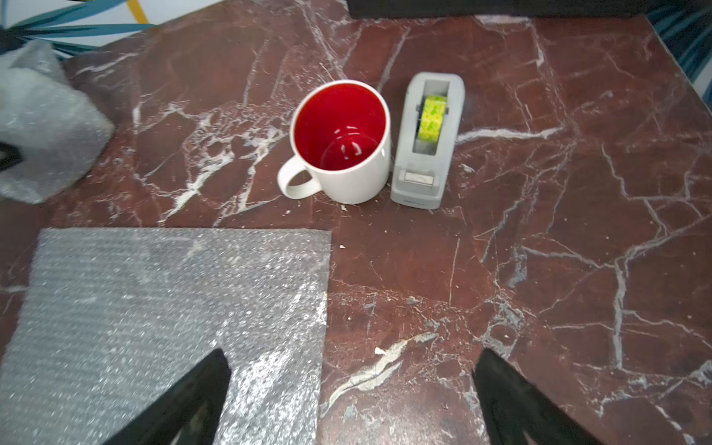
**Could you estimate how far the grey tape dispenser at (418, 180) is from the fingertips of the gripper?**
Right now, the grey tape dispenser at (418, 180) is 17 centimetres from the gripper tips.

